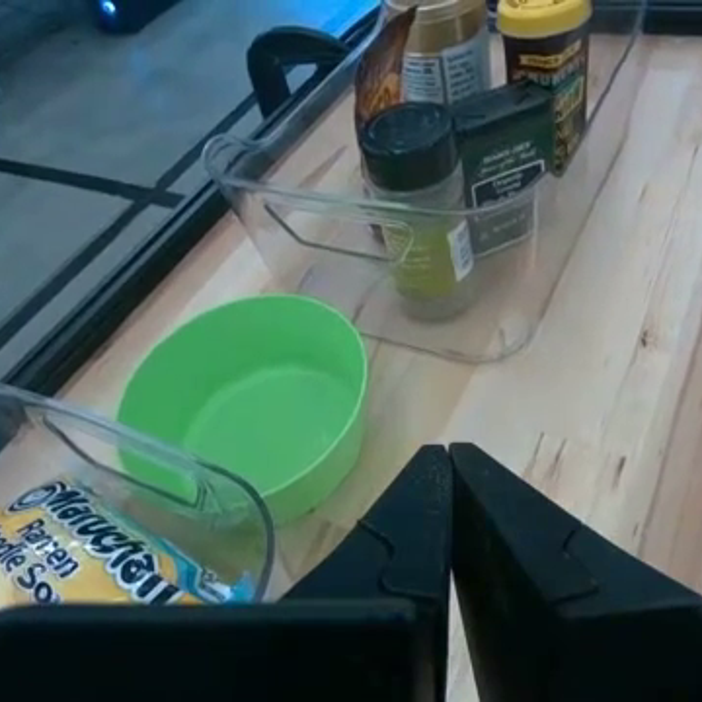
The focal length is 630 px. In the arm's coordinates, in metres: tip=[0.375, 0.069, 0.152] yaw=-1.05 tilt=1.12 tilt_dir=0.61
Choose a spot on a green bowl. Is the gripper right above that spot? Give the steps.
Green bowl: pixel (246, 389)
Where the gripper would land: below the picture
Error right in the picture ≈ -0.121 m
Error up in the picture ≈ 0.164 m
Picture right, in the arm's axes = (cos(yaw), sin(yaw)) = (cos(-1.05), sin(-1.05)) = (0.498, -0.867)
Picture up, in the arm's axes = (-sin(yaw), cos(yaw)) = (0.867, 0.498)
Move = error right × picture right + error up × picture up = -0.121 × (0.498, -0.867) + 0.164 × (0.867, 0.498) = (0.082, 0.187) m
Target = tip + move = (0.375, 0.069) + (0.082, 0.187) = (0.457, 0.256) m
Distance to move = √(0.082² + 0.187²) = 0.204 m
Lined up (within 0.02 m)? 0.204 ≥ 0.02, so no
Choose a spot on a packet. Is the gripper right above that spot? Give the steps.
Packet: pixel (55, 548)
Where the gripper would land: below the picture
Error right in the picture ≈ -0.130 m
Error up in the picture ≈ 0.029 m
Picture right, in the arm's axes = (cos(yaw), sin(yaw)) = (cos(-1.05), sin(-1.05)) = (0.498, -0.867)
Picture up, in the arm's axes = (-sin(yaw), cos(yaw)) = (0.867, 0.498)
Move = error right × picture right + error up × picture up = -0.130 × (0.498, -0.867) + 0.029 × (0.867, 0.498) = (-0.040, 0.127) m
Target = tip + move = (0.375, 0.069) + (-0.040, 0.127) = (0.335, 0.196) m
Distance to move = √((-0.040)² + 0.127²) = 0.133 m
Lined up (within 0.02 m)? 0.133 ≥ 0.02, so no
